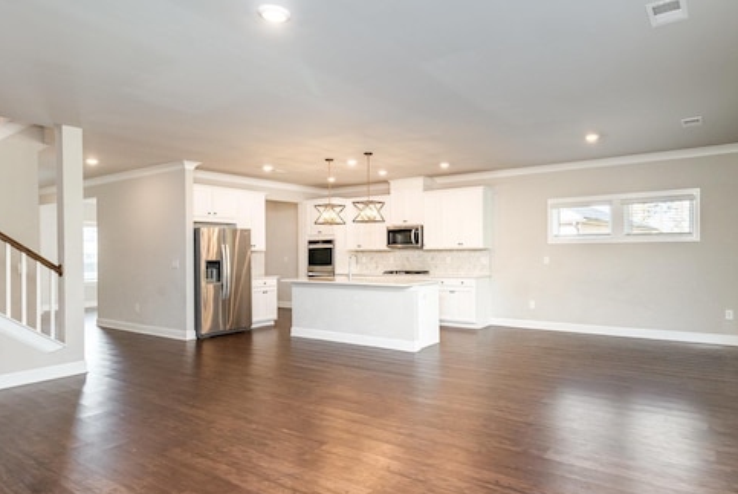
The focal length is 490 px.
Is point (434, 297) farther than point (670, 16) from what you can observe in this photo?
Yes

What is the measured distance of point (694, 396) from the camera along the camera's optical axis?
3.84 metres

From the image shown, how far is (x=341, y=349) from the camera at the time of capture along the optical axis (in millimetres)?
6142

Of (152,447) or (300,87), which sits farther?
(300,87)

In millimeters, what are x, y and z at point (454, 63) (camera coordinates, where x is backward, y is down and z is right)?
(-3441, -1277, 606)

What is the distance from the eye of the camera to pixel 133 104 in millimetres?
4501

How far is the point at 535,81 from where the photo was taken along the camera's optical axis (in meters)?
3.79

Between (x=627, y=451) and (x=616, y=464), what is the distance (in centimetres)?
22

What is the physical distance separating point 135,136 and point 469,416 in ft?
15.4

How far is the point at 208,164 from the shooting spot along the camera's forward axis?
7.32 m

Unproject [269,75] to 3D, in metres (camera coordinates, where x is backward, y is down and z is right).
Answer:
(-3.72, -1.26, -0.72)

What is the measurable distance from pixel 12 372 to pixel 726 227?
808cm

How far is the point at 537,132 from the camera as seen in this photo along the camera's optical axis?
211 inches

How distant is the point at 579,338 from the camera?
654 centimetres

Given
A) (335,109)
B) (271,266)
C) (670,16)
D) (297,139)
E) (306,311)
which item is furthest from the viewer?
(271,266)

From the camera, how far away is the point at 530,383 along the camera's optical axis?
4370 mm

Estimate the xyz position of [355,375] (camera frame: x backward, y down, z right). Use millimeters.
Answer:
(-4829, 1278, -127)

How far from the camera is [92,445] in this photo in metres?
3.20

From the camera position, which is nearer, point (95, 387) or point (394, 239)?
point (95, 387)

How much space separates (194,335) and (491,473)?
18.5 feet

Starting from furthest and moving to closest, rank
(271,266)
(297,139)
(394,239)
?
(271,266), (394,239), (297,139)

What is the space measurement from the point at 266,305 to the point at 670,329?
20.2ft

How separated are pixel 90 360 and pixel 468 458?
489 centimetres
